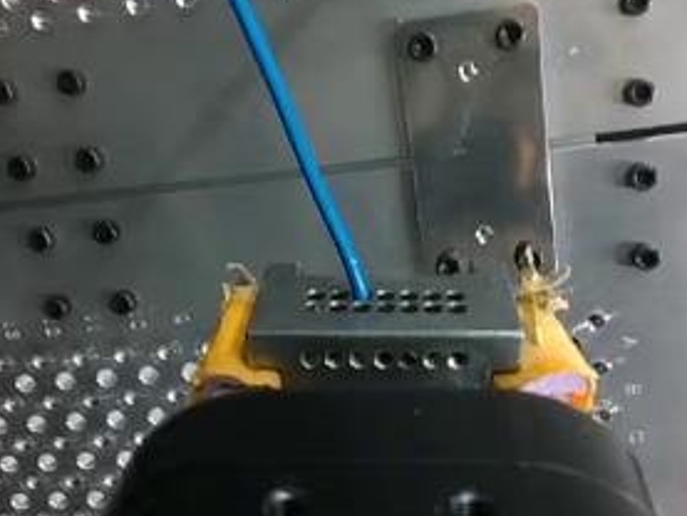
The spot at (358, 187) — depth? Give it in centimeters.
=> 31.3 centimeters
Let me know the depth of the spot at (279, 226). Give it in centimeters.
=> 31.1 centimeters
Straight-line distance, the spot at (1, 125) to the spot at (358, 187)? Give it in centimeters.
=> 15.1 centimeters
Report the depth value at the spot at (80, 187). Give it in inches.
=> 12.7 inches
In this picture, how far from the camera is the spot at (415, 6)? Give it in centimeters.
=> 28.9 centimeters
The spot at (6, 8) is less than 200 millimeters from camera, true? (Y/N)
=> N
